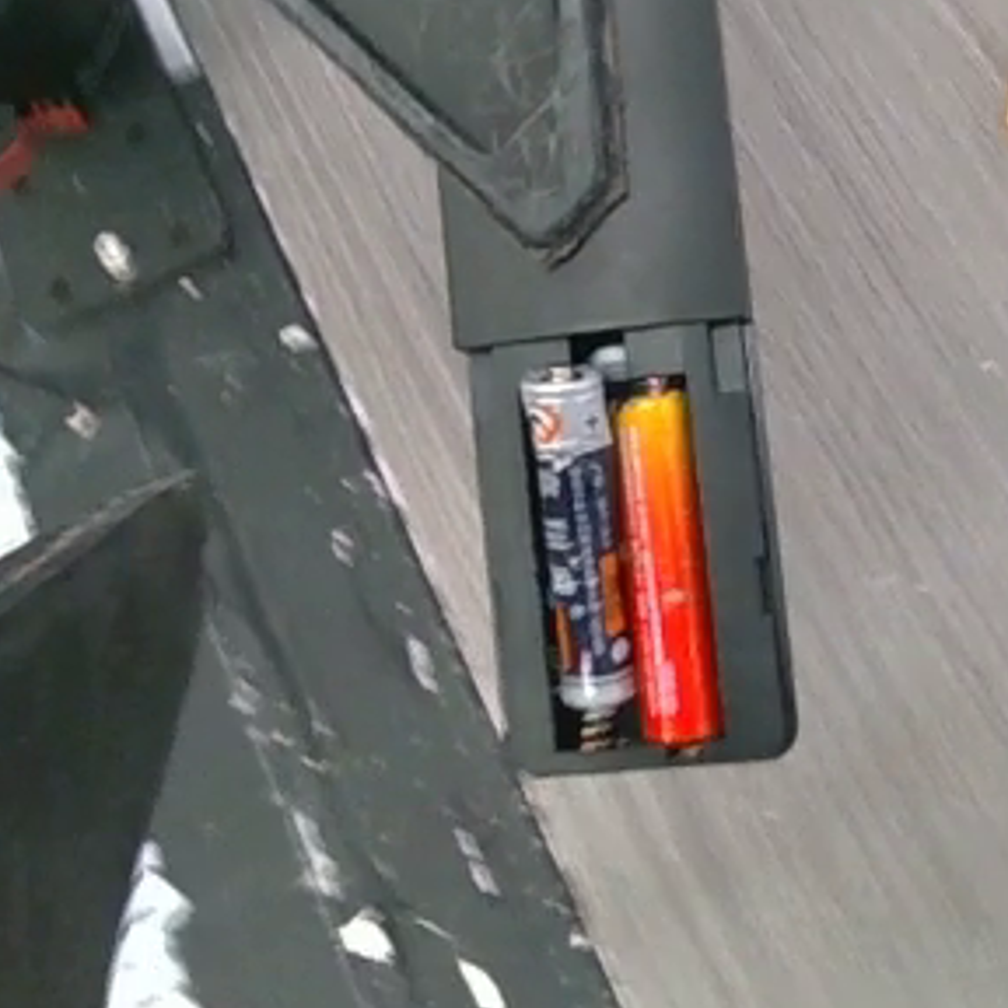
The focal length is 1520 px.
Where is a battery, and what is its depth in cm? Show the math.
Pixel: (649, 425)
Edge pixels: (648, 379), (685, 748)
Apparent size = √((685 - 648)² + (748 - 379)²) = 371 px
Physical size ≈ 4.6 cm
Distance = focal length × physical size / apparent size = 1520 × 4.6 / 371 = 18.8 cm
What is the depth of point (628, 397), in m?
0.191
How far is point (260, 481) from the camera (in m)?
0.453
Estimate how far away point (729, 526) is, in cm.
18.8
